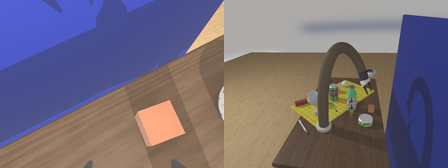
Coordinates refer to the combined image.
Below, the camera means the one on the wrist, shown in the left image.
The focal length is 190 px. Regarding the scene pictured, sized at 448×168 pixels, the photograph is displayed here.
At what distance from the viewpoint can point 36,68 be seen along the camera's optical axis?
1.390ft

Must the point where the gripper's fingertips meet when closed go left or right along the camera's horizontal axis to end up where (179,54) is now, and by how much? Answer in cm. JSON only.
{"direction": "right", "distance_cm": 31.4}

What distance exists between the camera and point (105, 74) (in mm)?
659

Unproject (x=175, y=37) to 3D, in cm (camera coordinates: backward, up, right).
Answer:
(-67.7, 16.7, 23.1)

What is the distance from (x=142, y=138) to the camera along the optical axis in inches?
8.99

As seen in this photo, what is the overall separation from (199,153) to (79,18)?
294mm

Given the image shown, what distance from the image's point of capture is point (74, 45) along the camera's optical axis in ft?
1.368

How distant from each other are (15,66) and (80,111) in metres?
0.223

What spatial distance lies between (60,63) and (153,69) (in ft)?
1.812

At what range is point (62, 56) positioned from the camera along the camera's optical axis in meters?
0.435

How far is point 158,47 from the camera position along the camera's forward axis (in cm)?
67.6

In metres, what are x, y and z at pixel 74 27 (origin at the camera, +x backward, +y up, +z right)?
(-0.366, 0.111, -0.074)

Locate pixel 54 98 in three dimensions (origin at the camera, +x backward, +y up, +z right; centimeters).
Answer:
(-62.5, -4.9, -19.3)

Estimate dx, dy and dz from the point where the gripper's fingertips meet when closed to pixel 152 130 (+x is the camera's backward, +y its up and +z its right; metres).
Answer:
(-0.075, 0.002, 0.029)

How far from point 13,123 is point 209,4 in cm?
74.4

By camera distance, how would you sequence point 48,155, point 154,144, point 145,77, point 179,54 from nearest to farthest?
1. point 154,144
2. point 48,155
3. point 145,77
4. point 179,54

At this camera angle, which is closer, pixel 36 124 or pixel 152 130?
pixel 152 130

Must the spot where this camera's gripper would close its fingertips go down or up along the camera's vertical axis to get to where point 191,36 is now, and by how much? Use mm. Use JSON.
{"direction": "up", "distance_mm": 241}

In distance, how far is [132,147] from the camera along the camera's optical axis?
22.5cm

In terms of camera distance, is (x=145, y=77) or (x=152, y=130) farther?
(x=145, y=77)

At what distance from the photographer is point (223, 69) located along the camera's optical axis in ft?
0.834

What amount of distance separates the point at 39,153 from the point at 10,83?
261 mm

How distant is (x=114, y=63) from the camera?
2.014 feet

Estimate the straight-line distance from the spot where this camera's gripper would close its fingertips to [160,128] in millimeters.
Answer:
85

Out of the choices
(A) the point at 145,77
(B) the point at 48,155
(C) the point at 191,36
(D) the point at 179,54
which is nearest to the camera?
(B) the point at 48,155

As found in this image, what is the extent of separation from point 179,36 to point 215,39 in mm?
435

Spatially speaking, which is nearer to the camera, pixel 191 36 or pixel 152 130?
pixel 152 130
